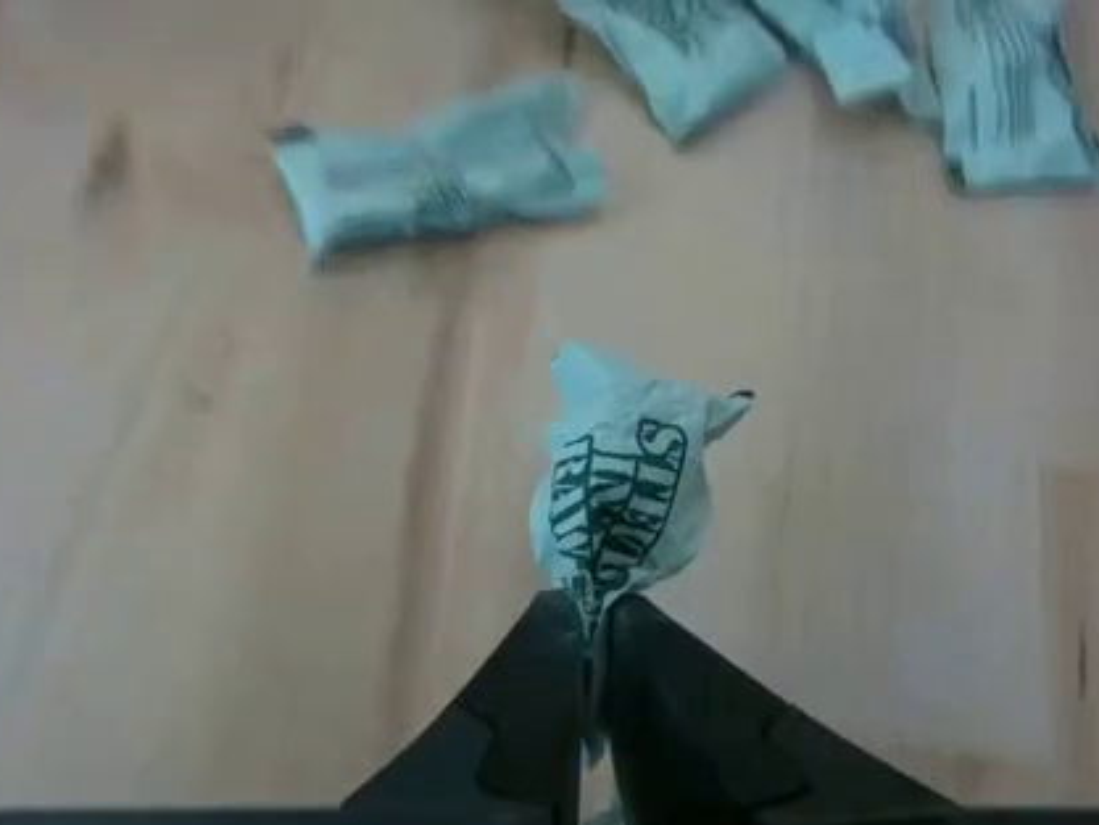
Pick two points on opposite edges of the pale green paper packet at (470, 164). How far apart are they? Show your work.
Actual size ≈ 5.2 cm
Edge pixels: (293, 201), (575, 143)
Size in pixels = sqrt((575 - 293)^2 + (201 - 143)^2) = 288 px
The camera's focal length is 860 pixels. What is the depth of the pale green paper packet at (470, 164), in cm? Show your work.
Distance from the camera = focal length * actual size / size in pixels = 860 * 5.2 / 288 = 15.5 cm
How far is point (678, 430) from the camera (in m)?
0.105
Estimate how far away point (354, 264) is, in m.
0.152
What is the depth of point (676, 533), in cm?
10.4
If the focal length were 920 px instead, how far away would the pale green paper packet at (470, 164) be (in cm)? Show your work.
Distance from the camera = focal length * actual size / size in pixels = 920 * 5.2 / 288 = 16.6 cm
